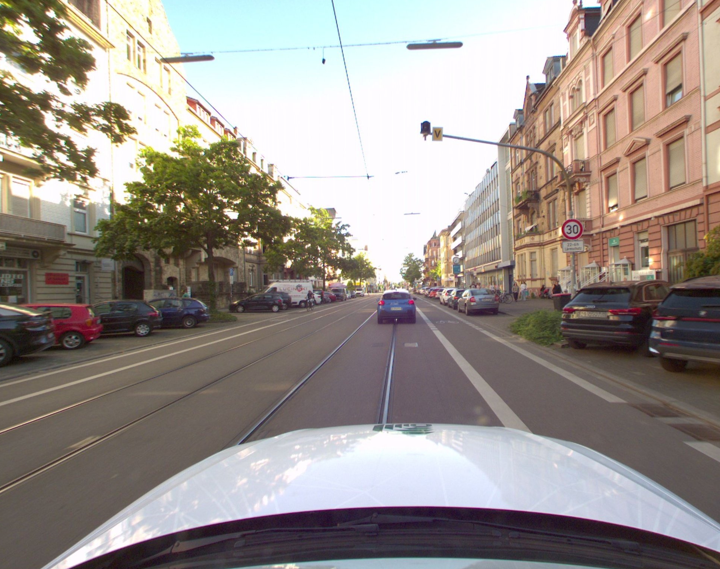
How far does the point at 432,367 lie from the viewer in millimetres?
6778

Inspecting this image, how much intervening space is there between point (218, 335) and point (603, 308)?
13.6m

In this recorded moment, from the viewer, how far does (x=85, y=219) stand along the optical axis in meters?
22.3

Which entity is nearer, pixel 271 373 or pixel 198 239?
pixel 271 373

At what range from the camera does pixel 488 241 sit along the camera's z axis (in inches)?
1910

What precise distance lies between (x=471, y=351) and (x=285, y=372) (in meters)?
4.31

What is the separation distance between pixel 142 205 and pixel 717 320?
64.5 feet

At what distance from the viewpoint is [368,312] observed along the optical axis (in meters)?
24.2

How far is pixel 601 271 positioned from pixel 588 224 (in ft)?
10.6

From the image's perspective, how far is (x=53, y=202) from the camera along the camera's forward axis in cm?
2023

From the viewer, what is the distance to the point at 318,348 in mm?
9836

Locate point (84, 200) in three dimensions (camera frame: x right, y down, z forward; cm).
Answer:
(-1530, -466, 2221)

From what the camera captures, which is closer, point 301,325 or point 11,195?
point 301,325

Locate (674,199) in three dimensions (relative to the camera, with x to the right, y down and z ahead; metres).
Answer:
(14.25, -3.80, 14.97)

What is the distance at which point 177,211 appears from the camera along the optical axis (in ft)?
70.0

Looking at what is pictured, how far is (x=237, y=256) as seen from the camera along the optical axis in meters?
37.7

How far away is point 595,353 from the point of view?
7610 mm

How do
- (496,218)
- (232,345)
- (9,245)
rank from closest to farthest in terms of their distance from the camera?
(232,345) < (9,245) < (496,218)

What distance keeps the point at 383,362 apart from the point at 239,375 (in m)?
2.80

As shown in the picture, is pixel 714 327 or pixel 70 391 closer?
pixel 714 327

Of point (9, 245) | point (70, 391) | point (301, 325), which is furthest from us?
point (9, 245)

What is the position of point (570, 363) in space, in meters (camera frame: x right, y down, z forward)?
(4.32, 1.61, 6.98)

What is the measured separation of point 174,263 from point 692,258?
31.7 meters
